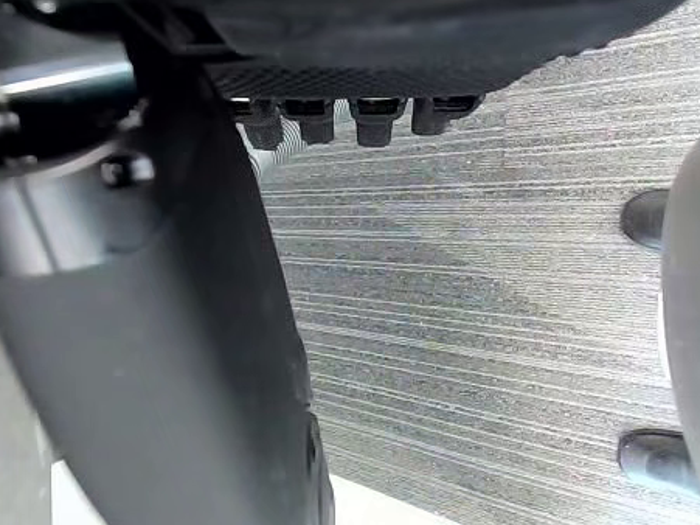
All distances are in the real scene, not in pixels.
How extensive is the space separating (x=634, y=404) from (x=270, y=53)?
661mm

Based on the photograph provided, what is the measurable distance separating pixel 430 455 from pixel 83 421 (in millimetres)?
742

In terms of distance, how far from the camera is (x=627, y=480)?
0.595m

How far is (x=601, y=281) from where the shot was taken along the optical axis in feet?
1.935

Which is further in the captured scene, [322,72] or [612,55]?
[612,55]

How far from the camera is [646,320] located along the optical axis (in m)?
0.569

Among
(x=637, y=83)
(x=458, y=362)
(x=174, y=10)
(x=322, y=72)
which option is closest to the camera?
(x=174, y=10)

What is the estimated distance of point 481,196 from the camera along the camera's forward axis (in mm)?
655

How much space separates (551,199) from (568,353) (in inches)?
7.84

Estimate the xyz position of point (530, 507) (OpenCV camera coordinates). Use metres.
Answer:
(0.241, 0.329, 0.659)

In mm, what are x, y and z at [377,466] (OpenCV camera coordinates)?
(43, 327, 776)

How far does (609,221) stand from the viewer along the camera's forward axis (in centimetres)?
57.8

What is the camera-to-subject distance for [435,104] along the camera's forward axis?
0.107 metres

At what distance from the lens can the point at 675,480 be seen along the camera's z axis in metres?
0.565

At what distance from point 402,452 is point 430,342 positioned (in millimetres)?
184

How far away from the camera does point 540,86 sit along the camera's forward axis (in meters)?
0.602

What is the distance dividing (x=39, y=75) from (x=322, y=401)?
81.7 cm

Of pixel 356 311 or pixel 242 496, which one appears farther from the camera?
pixel 356 311

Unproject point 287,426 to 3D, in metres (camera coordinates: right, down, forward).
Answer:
(-0.009, 0.024, 0.071)

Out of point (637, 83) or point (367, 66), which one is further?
point (637, 83)

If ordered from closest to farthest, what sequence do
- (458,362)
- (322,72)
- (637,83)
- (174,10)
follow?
(174,10)
(322,72)
(637,83)
(458,362)

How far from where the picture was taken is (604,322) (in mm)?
592

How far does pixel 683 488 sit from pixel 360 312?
0.460m
